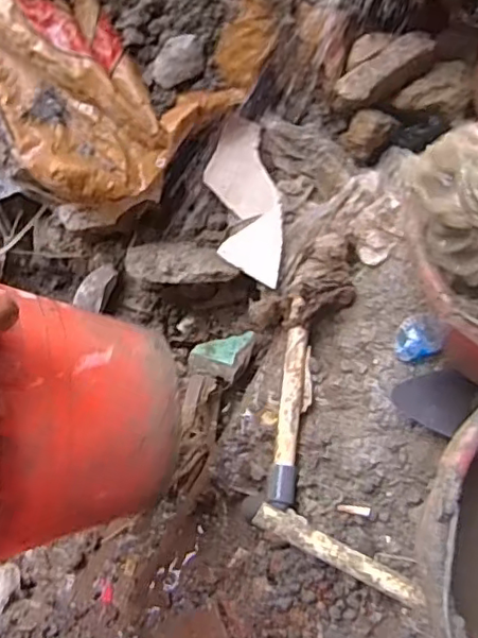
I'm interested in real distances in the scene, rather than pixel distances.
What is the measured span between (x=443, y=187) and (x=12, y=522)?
37.2cm

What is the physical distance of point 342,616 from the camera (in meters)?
0.562

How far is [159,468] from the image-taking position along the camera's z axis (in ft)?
1.567

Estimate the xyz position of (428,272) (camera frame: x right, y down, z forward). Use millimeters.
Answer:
(144, -34, 476)

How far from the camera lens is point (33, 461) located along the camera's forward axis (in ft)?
1.320

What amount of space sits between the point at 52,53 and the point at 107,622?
632 mm

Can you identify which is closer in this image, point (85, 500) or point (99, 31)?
point (85, 500)

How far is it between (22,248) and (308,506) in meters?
0.573

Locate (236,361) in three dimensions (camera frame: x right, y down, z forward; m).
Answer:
(-0.003, 0.052, 0.735)

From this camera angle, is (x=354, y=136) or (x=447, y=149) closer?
(x=447, y=149)

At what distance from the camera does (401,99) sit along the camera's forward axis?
71.4 cm

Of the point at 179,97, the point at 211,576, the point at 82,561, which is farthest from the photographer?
the point at 82,561

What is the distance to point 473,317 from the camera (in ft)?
1.481

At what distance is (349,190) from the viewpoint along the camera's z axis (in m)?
0.691

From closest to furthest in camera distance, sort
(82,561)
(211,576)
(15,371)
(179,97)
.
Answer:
1. (15,371)
2. (211,576)
3. (179,97)
4. (82,561)

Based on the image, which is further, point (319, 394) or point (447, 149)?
point (319, 394)

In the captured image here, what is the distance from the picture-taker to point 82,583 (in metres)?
0.769

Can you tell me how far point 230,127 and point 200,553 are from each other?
48.6cm

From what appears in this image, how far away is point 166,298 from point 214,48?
295 mm

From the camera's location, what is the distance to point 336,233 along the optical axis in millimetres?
687

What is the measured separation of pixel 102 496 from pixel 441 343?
0.359 m

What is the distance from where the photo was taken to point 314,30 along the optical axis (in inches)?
27.62

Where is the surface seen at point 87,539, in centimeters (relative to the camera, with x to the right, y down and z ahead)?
(-19.9, 29.0, 78.8)
